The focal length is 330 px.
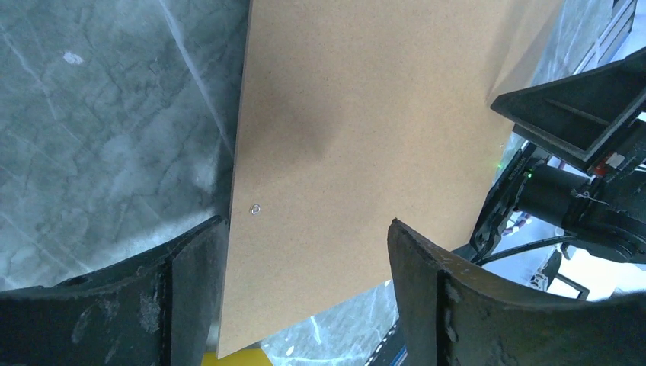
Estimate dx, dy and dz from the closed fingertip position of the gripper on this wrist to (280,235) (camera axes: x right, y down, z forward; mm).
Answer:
(-17, 11, 35)

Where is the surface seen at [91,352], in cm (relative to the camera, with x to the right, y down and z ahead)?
(-4.3, 3.1, 6.1)

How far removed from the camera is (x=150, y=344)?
0.079m

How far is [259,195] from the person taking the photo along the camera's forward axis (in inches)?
6.47

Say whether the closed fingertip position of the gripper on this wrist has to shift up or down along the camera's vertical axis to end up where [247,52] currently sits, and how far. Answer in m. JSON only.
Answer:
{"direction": "up", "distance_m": 0.072}

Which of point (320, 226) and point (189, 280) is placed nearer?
point (189, 280)

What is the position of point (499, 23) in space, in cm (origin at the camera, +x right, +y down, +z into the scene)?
(13.2, -12.1, 24.3)

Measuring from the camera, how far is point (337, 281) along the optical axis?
0.796 ft

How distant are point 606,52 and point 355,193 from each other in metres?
0.466

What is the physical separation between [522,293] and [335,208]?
5.58 inches

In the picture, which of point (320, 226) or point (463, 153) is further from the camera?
point (463, 153)

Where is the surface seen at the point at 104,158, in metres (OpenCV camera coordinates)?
(-0.081, -0.010, 0.122)

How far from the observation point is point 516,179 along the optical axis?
38.2cm

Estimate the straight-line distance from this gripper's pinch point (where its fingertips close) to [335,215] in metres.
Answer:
0.061

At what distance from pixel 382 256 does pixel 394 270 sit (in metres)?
0.142

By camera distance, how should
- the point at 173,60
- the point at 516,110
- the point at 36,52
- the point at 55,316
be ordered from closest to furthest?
the point at 55,316, the point at 36,52, the point at 173,60, the point at 516,110

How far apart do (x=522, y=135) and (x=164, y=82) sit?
330mm

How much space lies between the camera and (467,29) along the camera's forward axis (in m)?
0.220

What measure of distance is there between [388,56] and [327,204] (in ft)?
0.301

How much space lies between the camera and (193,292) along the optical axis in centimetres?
10.5

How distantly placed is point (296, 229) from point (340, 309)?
11.3 cm

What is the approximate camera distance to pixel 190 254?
10.3 centimetres

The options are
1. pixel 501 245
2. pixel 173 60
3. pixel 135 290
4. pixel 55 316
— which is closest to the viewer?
pixel 55 316

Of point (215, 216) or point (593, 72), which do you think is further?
point (593, 72)

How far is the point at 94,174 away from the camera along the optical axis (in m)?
0.121

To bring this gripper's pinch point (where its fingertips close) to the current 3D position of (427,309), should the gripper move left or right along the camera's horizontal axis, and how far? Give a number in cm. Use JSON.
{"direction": "right", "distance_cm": 3.6}

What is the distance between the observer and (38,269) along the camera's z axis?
0.401 ft
